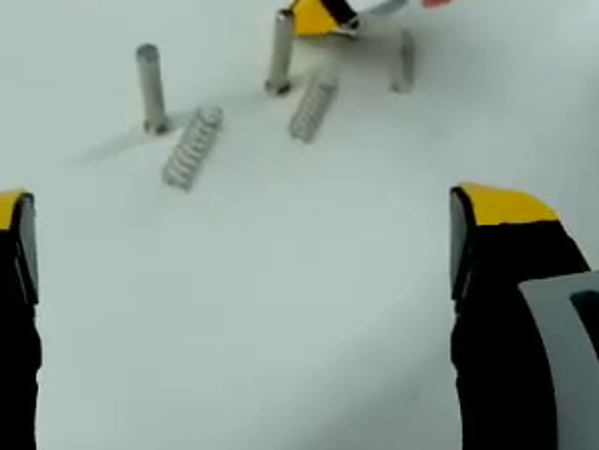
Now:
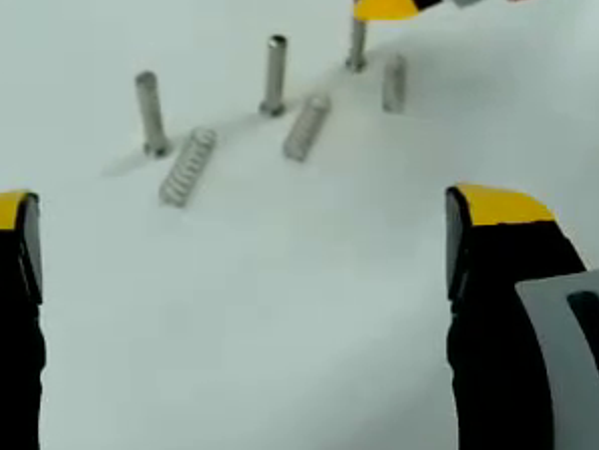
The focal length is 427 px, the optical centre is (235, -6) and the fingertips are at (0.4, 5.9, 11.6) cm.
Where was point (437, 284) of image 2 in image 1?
[440, 279]
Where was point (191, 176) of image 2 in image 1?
[196, 156]
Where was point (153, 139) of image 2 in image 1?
[154, 116]
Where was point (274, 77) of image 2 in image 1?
[280, 52]
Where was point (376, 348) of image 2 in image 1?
[380, 341]
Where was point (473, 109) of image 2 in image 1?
[481, 93]
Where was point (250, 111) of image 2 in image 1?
[256, 87]
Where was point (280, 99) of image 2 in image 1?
[286, 76]
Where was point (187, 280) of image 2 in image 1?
[190, 266]
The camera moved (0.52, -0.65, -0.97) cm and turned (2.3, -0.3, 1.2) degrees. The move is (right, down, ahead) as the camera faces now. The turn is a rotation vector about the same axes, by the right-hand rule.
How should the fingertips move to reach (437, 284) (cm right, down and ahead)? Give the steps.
Match in image 1: (440, 279)
Lens distortion: too large to triangulate
Estimated depth: about 15.9 cm
Right of the camera: about 10.0 cm
Down from the camera: about 14.5 cm
Offset = (right, down, depth) - fingertips = (10.0, 14.5, 15.9) - (0.4, 5.9, 11.6) = (9.6, 8.6, 4.3) cm
Between the fingers? no
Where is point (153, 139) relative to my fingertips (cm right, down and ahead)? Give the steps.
Match in image 1: (154, 116)
Lens distortion: small
Without the rotation = (154, 116) rotated by (-2.3, 0.3, -1.2) degrees = (158, 136)
Disparity in x = 158 - 153 = 5 px, too small to triangulate
Estimated depth: about 23.5 cm
Right of the camera: about -4.8 cm
Down from the camera: about 8.5 cm
Offset = (right, down, depth) - fingertips = (-4.8, 8.5, 23.5) - (0.4, 5.9, 11.6) = (-5.2, 2.6, 11.9) cm
Between the fingers? no
